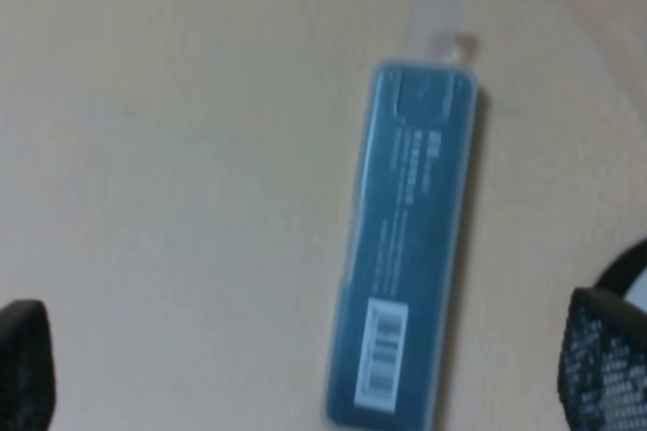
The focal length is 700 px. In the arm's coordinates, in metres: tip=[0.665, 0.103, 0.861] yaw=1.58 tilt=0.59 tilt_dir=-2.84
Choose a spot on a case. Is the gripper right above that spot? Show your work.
Case: at (402, 308)
Going straight down, the gripper lands at: (341, 316)
Error right in the picture ≈ 0.018 m
Error up in the picture ≈ 0.002 m
Picture right, in the arm's axes = (cos(yaw), sin(yaw)) = (cos(1.58), sin(1.58)) = (-0.009, 1.000)
Picture up, in the arm's axes = (-sin(yaw), cos(yaw)) = (-1.000, -0.009)
Move = error right · picture right + error up · picture up = 0.018 · (-0.009, 1.000) + 0.002 · (-1.000, -0.009) = (-0.002, 0.018) m
Goal = tip + move = (0.665, 0.103) + (-0.002, 0.018) = (0.663, 0.121) m
Length of the move = √((-0.002)² + 0.018²) = 0.018 m
Lined up (within 0.02 m)? 0.018 < 0.02, so yes
